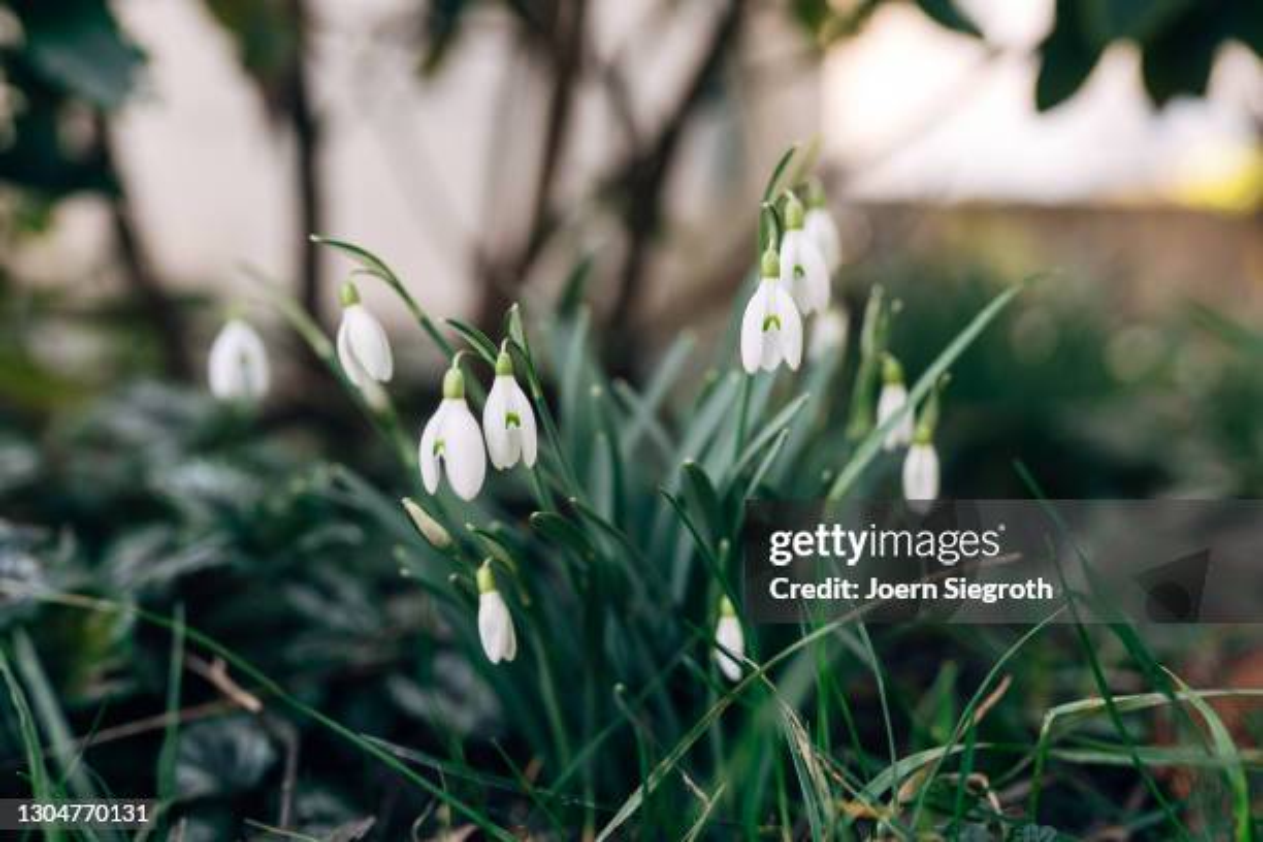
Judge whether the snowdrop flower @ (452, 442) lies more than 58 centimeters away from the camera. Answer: no
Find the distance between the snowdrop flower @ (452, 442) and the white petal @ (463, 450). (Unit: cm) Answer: approx 0.3 centimeters
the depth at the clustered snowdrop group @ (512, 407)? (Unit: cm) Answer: The camera is 33.5 centimeters from the clustered snowdrop group @ (512, 407).
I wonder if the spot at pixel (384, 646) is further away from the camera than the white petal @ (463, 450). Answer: yes
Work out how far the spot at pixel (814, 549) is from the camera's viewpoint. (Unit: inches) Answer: It's roughly 14.7 inches from the lens.
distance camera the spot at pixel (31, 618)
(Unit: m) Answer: Close to 0.416 meters.
